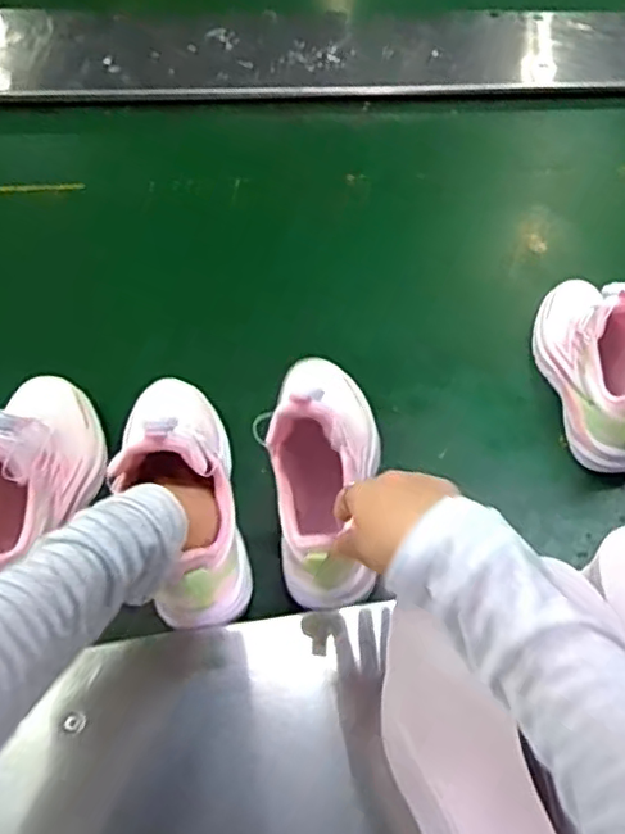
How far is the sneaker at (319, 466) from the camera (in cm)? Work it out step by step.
Edges: (308, 357), (346, 606)
Real span across the view ≈ 21.8 cm
Span in pixels = √((346 - 308)² + (606 - 357)²) = 252 px
Focal length ≈ 750 px
Distance = focal length × real span / span in pixels = 750 × 21.8 / 252 = 64.9 cm
